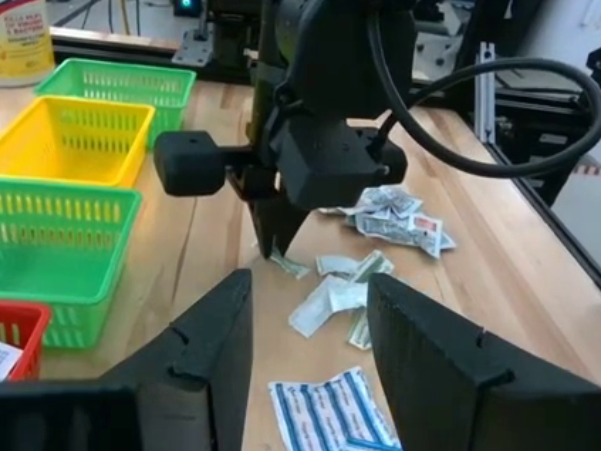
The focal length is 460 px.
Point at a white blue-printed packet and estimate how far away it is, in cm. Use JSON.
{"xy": [328, 413], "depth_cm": 27.3}
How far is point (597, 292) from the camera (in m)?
0.396
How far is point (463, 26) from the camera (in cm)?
67.9
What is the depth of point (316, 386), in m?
0.287
